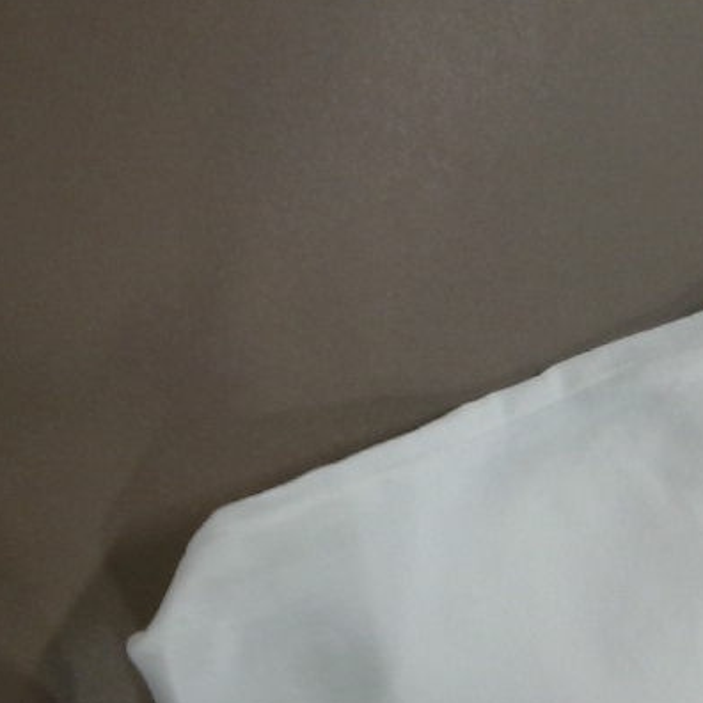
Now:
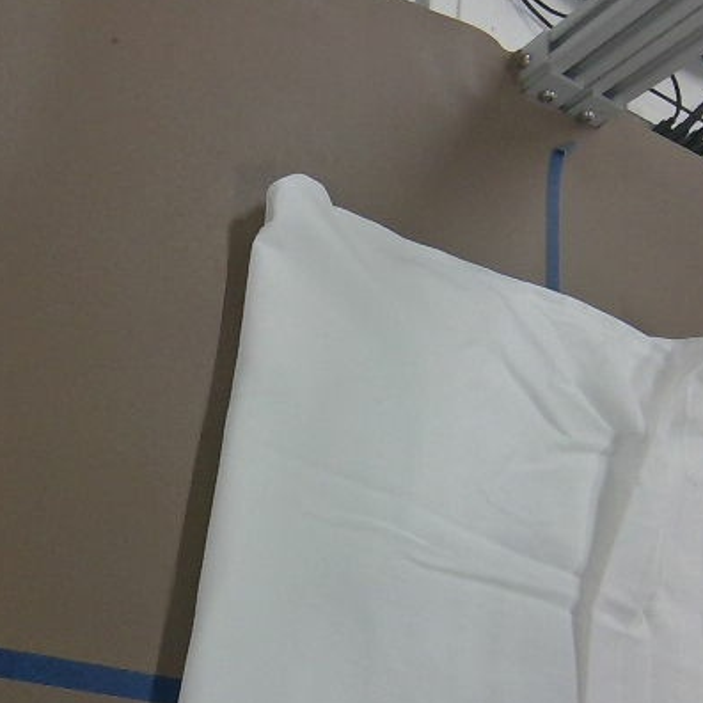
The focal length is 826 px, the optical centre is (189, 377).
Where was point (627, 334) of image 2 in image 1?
out of view
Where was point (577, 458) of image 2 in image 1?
out of view
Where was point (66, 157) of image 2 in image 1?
out of view
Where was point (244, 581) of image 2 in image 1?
out of view
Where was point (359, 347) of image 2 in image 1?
out of view
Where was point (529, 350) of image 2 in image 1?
out of view
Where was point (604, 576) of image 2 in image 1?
out of view
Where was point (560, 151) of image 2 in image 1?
out of view
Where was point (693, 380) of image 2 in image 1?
out of view
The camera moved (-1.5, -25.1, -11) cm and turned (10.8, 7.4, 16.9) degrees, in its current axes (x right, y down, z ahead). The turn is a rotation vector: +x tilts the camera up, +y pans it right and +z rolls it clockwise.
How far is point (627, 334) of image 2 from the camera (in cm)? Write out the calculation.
In image 1: out of view, so can't triangulate
Depth by eye ~ 48.7 cm
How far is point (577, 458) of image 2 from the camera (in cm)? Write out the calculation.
In image 1: out of view, so can't triangulate
Depth by eye ~ 44.3 cm
